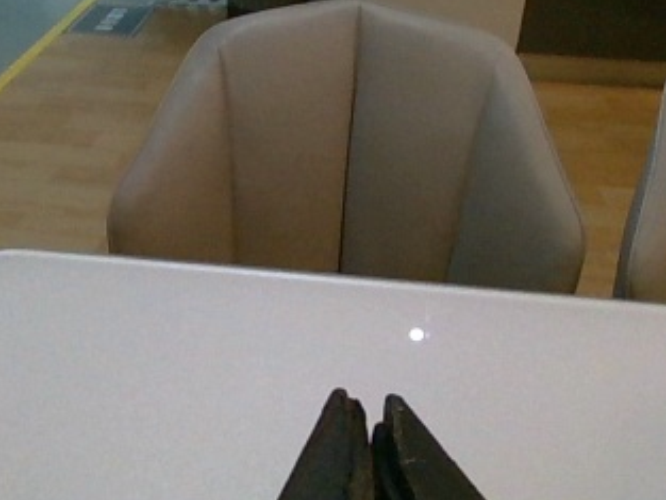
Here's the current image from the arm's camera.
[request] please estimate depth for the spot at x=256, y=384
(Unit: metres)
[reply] 0.658m
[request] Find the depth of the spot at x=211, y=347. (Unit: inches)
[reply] 27.4in
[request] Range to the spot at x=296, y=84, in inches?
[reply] 34.2in
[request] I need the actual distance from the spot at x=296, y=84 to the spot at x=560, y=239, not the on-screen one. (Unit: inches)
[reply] 12.0in
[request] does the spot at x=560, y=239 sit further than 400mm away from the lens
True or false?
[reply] true
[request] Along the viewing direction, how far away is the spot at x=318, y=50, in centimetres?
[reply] 86.6cm
